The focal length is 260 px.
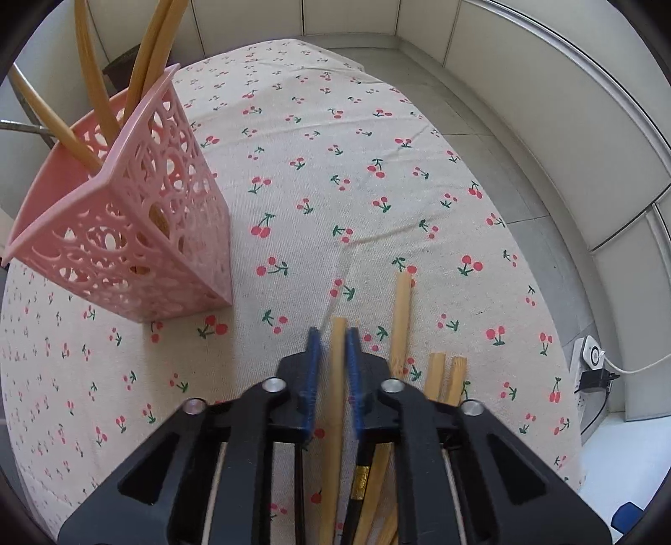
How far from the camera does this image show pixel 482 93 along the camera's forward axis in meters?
0.52

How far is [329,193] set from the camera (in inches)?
6.24

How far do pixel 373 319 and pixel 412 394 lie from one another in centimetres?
5.8

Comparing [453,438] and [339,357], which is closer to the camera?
[453,438]

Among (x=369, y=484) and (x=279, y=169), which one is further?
(x=279, y=169)

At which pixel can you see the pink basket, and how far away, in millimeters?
(139,235), 59 millimeters

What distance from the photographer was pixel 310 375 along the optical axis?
0.293ft

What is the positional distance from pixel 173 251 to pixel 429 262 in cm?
12.7

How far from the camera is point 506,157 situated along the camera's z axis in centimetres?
55.8

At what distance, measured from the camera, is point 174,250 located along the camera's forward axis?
0.246ft

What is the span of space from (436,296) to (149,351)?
170 mm

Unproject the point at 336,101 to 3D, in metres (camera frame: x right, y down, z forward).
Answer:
(0.002, -0.161, 0.203)

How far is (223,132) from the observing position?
181 mm

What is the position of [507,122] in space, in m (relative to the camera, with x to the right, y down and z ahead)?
(0.459, -0.405, 0.488)

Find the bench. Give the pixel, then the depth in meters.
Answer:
(344,159), 0.170 meters

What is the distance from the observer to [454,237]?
14.8 centimetres

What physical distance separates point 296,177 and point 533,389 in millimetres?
206

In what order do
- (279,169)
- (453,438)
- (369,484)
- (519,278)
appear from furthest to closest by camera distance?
(279,169) > (519,278) > (369,484) > (453,438)

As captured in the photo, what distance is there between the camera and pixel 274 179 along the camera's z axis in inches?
6.43
